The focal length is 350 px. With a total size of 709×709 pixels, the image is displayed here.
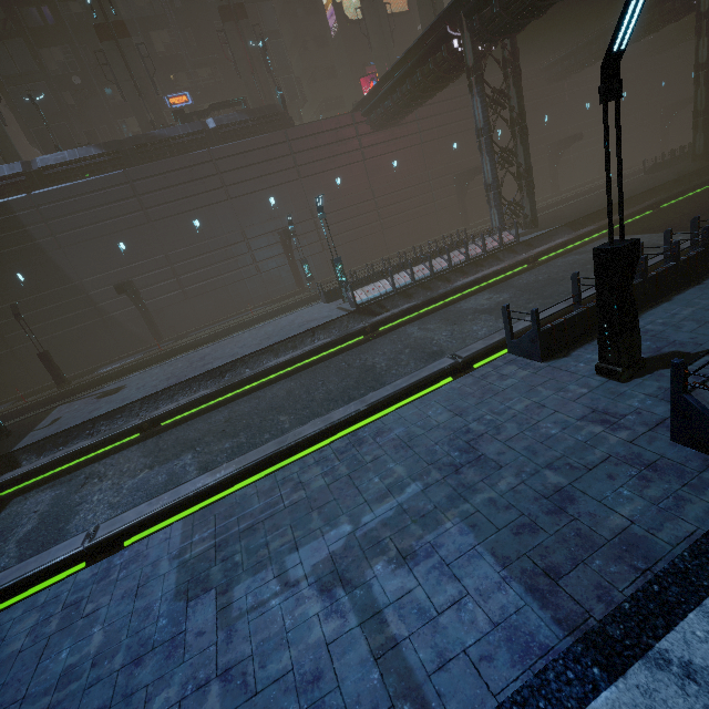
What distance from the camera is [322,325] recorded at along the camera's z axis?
17.5m

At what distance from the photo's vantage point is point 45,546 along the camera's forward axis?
30.5 ft

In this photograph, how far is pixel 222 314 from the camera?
29.5 meters

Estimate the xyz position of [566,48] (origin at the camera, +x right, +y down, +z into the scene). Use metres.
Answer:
(19.37, -27.97, 32.38)

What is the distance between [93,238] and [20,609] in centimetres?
2625

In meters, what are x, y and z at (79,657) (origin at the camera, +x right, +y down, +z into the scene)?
(-3.74, 4.11, 4.81)

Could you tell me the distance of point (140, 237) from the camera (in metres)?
26.2

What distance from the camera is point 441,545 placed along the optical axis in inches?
185

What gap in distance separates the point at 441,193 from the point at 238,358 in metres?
27.3

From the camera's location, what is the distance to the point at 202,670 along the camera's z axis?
164 inches

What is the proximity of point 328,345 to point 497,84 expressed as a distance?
112 feet

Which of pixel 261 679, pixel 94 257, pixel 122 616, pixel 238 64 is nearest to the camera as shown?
pixel 261 679

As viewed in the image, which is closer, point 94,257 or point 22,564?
point 22,564

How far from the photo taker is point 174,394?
15508 millimetres

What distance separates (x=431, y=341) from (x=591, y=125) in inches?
1636

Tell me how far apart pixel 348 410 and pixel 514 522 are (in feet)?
17.6

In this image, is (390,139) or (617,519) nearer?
(617,519)

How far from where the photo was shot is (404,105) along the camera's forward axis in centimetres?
2572

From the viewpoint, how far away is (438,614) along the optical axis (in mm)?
3947

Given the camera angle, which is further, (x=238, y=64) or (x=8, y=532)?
(x=238, y=64)

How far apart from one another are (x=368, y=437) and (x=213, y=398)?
9.43 m

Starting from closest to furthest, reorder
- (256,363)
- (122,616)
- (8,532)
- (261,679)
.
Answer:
(261,679)
(122,616)
(8,532)
(256,363)

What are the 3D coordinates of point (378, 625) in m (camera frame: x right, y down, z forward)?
(0.27, 3.08, 4.03)
